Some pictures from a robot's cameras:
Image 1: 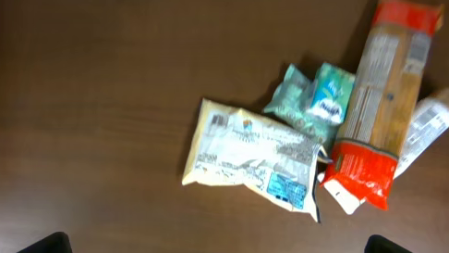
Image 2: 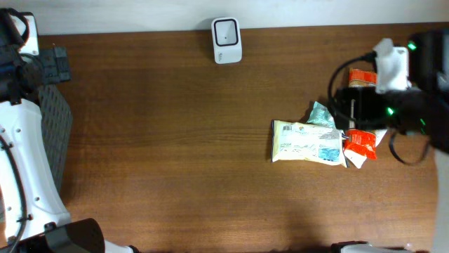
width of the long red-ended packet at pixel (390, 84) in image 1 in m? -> around 0.082 m
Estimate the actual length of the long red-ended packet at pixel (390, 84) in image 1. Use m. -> around 0.317 m
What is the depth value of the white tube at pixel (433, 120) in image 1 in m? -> around 0.397 m
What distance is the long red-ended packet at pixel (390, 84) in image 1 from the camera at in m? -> around 0.403 m
